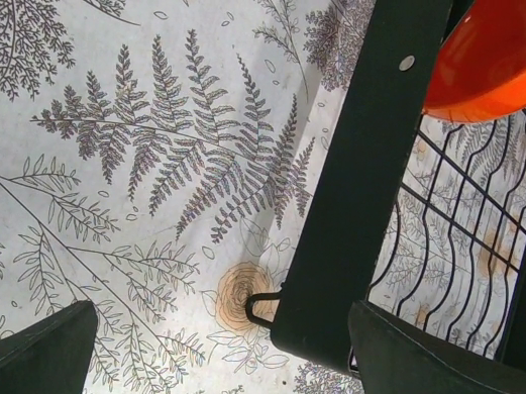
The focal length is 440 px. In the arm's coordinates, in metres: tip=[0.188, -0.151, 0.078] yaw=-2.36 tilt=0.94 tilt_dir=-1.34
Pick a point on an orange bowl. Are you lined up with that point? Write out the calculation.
Orange bowl: at (515, 47)
Spot straight below the gripper: (138, 272)
Error right in the image ≈ 0.176 m
Error up in the image ≈ 0.115 m
Image right, in the arm's axes = (cos(yaw), sin(yaw)) = (cos(-2.36), sin(-2.36)) = (-0.710, -0.704)
Image up, in the arm's axes = (-sin(yaw), cos(yaw)) = (0.704, -0.710)
Move = error right * image right + error up * image up = 0.176 * (-0.710, -0.704) + 0.115 * (0.704, -0.710) = (-0.044, -0.206) m
Target = tip + move = (0.188, -0.151) + (-0.044, -0.206) = (0.144, -0.357) m
Length of the move = sqrt((-0.044)^2 + (-0.206)^2) = 0.211 m
Lined up (within 0.02 m)? 0.211 >= 0.02, so no
